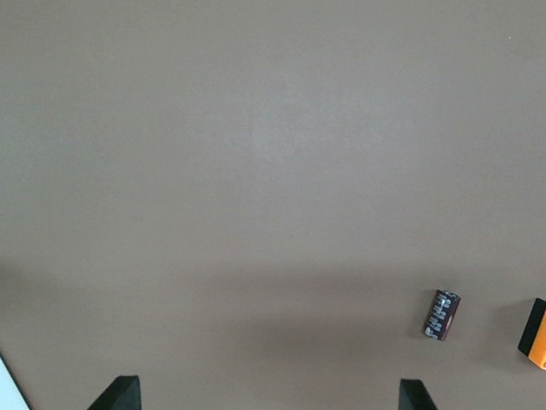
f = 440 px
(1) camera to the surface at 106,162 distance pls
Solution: about 0.610 m
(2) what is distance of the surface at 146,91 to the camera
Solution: about 0.601 m
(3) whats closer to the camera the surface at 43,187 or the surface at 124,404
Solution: the surface at 124,404
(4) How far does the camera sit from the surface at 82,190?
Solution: about 0.616 m
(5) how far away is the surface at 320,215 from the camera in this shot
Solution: about 0.585 m
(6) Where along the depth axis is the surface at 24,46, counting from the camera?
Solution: about 0.614 m
